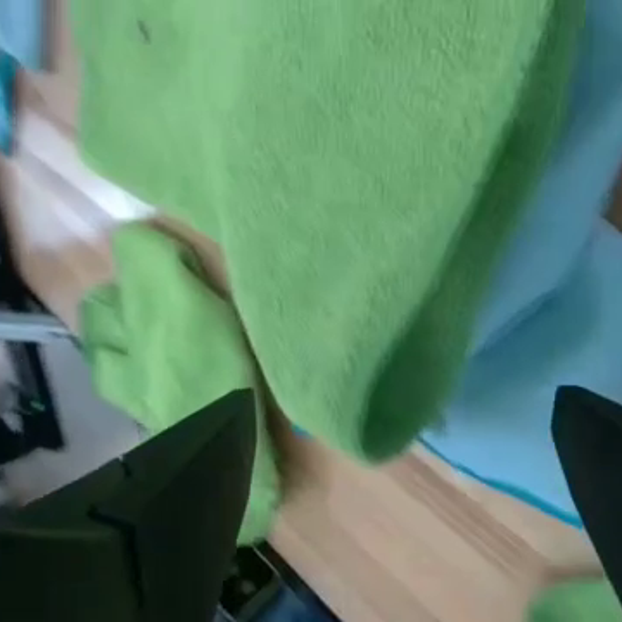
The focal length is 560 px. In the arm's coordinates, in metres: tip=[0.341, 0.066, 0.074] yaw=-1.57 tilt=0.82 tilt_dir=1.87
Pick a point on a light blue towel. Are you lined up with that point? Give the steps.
Light blue towel: pixel (572, 329)
Where the gripper would land, going straight down: (517, 325)
Error right in the image ≈ 0.008 m
Error up in the image ≈ -0.004 m
Image right, in the arm's axes = (cos(yaw), sin(yaw)) = (cos(-1.57), sin(-1.57)) = (0.001, -1.000)
Image up, in the arm's axes = (-sin(yaw), cos(yaw)) = (1.000, 0.001)
Move = error right * image right + error up * image up = 0.008 * (0.001, -1.000) + (-0.004) * (1.000, 0.001) = (-0.004, -0.008) m
New position = tip + move = (0.341, 0.066) + (-0.004, -0.008) = (0.337, 0.058) m
Distance to move = sqrt((-0.004)^2 + (-0.008)^2) = 0.009 m
Lined up (within 0.02 m)? 0.009 < 0.02, so yes
